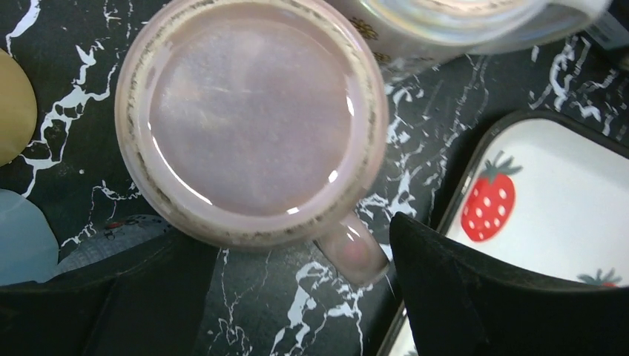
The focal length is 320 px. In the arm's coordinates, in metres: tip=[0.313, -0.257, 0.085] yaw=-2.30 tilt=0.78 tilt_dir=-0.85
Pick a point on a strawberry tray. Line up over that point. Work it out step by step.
Strawberry tray: pixel (535, 211)
Spot straight below the gripper: (303, 219)
Offset right in the picture ≈ 0.176 m
Offset up in the picture ≈ -0.013 m (measured parallel to the ground, though from here the point appears above the landing spot)
Picture right, in the arm's axes = (cos(yaw), sin(yaw)) = (cos(-2.30), sin(-2.30)) = (-0.666, -0.746)
Picture up, in the arm's axes = (-sin(yaw), cos(yaw)) = (0.746, -0.666)
Move = offset right * picture right + offset up * picture up = 0.176 * (-0.666, -0.746) + (-0.013) * (0.746, -0.666) = (-0.127, -0.123) m
Target = tip + move = (0.313, -0.257) + (-0.127, -0.123) = (0.186, -0.380) m
Distance to move = sqrt((-0.127)^2 + (-0.123)^2) = 0.177 m
Already lined up (within 0.02 m)? 0.177 >= 0.02, so no
